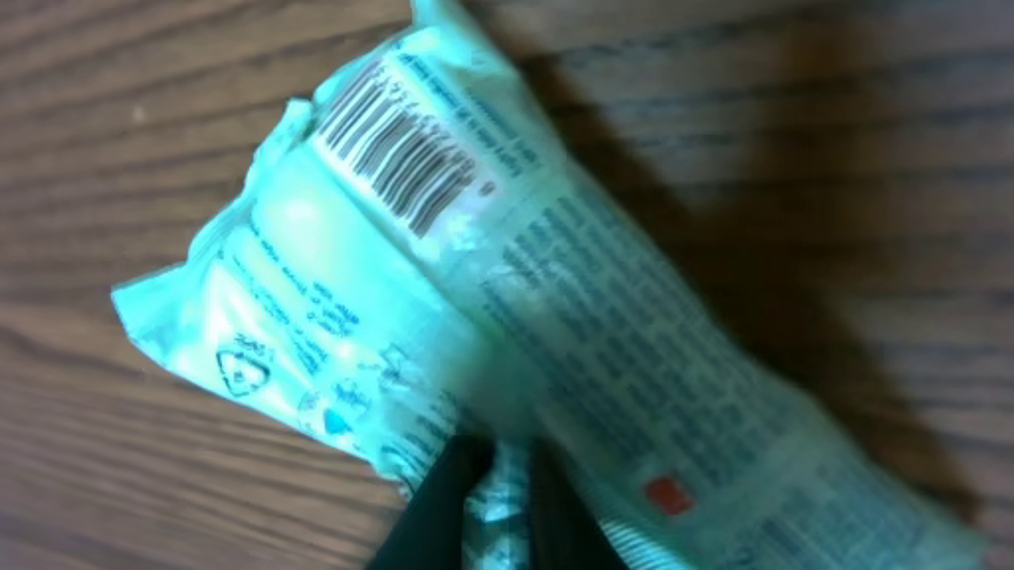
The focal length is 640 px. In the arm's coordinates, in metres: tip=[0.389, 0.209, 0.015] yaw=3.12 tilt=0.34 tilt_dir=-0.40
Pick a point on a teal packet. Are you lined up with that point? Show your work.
Teal packet: pixel (420, 289)
Where the gripper would land: (495, 470)
Offset right in the image ≈ -0.010 m
Offset up in the image ≈ 0.028 m
Image right, in the arm's axes = (cos(yaw), sin(yaw)) = (cos(3.12), sin(3.12)) = (-1.000, 0.022)
Image up, in the arm's axes = (-sin(yaw), cos(yaw)) = (-0.022, -1.000)
Move = offset right × image right + offset up × image up = -0.010 × (-1.000, 0.022) + 0.028 × (-0.022, -1.000) = (0.009, -0.028) m
Target = tip + move = (0.389, 0.209) + (0.009, -0.028) = (0.398, 0.181) m
Length of the move = √(0.009² + (-0.028)²) = 0.029 m
Lined up (within 0.02 m)? 0.029 ≥ 0.02, so no
